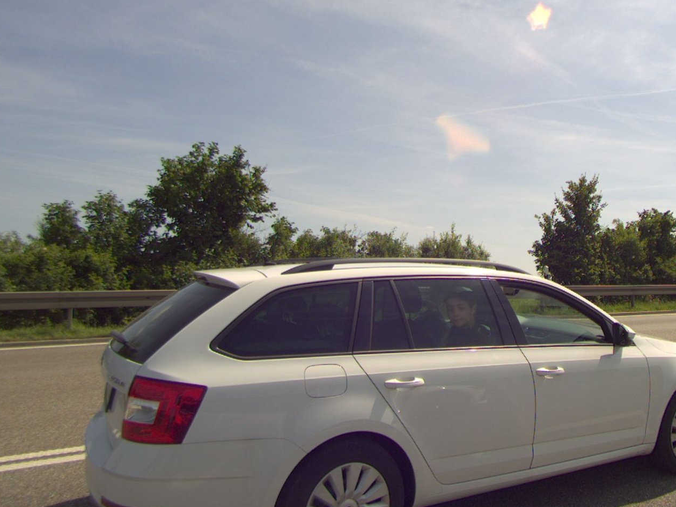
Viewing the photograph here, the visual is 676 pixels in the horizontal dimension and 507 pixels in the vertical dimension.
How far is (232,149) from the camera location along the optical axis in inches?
597

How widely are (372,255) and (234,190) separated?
4322mm

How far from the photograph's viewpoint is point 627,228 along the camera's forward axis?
2122 centimetres

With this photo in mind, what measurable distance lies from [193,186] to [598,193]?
15.1 metres

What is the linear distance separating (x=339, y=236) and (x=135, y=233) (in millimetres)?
5515

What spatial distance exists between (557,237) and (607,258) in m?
2.22

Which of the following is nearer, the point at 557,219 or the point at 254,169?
the point at 254,169

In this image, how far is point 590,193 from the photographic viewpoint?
19961mm

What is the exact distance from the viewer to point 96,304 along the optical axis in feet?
7.60

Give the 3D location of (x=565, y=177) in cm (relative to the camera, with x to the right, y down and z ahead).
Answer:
(908, -292, 2014)

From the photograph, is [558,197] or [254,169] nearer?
[254,169]

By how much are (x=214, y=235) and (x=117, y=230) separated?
94.0 inches

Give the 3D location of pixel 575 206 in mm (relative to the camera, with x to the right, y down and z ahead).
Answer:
(9369, -1807, 19853)

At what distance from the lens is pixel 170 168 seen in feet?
51.7

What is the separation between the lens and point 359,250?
17.8 m

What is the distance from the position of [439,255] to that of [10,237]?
1193 cm

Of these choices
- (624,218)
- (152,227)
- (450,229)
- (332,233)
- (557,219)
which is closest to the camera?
(152,227)

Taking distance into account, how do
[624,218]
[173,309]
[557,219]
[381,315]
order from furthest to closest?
[624,218] > [557,219] > [381,315] > [173,309]

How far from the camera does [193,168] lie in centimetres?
1535

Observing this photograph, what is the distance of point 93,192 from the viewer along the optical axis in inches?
568

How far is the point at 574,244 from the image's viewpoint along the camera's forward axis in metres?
19.3

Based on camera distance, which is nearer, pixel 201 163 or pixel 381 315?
pixel 381 315

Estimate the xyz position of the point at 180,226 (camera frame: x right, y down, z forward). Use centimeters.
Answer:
(-426, -71, 1523)
